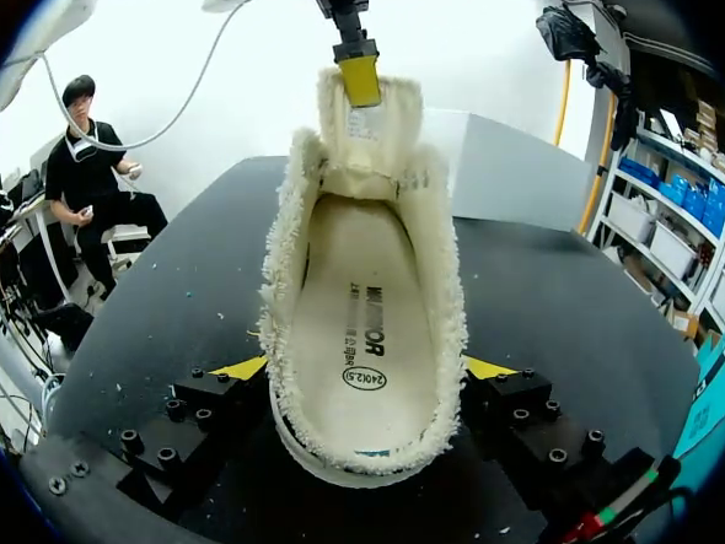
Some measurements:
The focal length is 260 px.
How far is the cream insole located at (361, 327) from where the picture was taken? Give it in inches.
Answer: 4.7 in
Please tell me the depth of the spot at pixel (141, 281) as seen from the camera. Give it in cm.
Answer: 15.6 cm
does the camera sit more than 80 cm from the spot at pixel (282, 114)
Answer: yes
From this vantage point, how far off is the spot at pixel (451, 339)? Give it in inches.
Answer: 3.3 in
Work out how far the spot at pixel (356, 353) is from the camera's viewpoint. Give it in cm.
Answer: 10.7 cm
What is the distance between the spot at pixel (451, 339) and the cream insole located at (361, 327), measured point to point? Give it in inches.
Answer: 1.9 in
